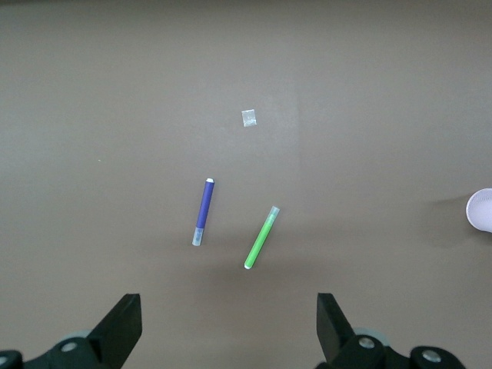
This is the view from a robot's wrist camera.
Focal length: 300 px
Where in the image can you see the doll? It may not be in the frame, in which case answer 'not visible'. not visible
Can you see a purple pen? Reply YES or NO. YES.
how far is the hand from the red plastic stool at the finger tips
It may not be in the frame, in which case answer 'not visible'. not visible
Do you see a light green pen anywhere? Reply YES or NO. YES.
